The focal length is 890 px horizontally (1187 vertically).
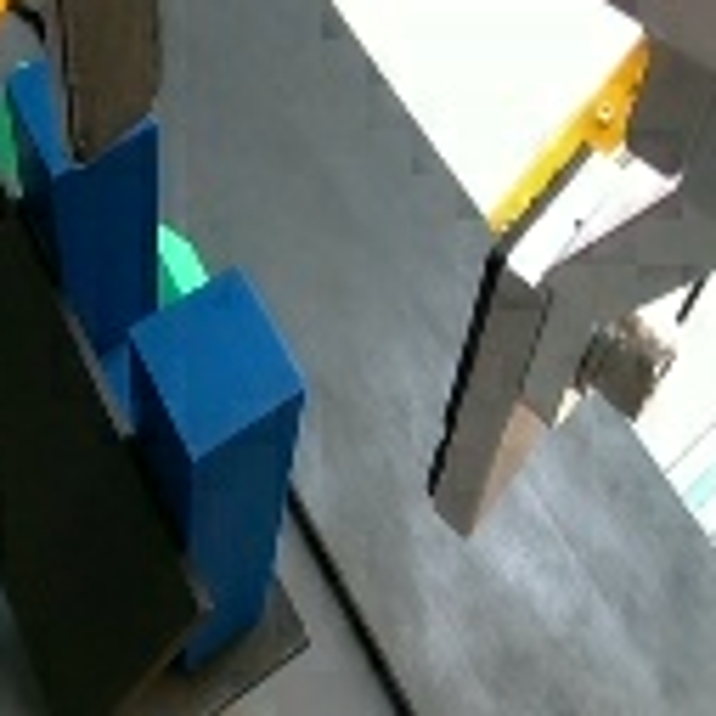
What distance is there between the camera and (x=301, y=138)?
1.884 feet

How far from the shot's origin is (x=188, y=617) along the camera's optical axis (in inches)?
8.03

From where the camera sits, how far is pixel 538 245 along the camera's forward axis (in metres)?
0.11

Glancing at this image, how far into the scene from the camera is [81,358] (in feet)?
0.74

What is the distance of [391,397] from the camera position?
0.50m

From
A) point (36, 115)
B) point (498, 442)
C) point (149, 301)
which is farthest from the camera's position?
point (149, 301)

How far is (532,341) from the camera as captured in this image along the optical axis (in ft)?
0.35

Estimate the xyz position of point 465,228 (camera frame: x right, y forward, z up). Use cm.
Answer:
(6.4, 57.4, 5.9)

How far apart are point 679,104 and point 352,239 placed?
453 mm

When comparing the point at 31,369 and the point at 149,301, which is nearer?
the point at 31,369

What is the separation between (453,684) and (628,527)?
13.0 cm

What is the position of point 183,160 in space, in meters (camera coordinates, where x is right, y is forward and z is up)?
(-0.108, 0.542, 0.091)

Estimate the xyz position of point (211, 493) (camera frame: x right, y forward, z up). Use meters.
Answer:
(-0.034, 0.200, -0.023)

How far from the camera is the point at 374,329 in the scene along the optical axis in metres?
0.52

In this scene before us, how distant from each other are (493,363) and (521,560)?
1.224 feet

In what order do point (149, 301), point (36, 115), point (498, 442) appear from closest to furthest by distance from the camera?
point (498, 442)
point (36, 115)
point (149, 301)

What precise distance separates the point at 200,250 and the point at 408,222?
132mm

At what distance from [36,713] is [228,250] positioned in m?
0.33

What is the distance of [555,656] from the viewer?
0.45m

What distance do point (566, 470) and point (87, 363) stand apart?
33.8cm

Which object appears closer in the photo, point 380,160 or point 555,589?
point 555,589

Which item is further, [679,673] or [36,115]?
[679,673]

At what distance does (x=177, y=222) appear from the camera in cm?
51.8
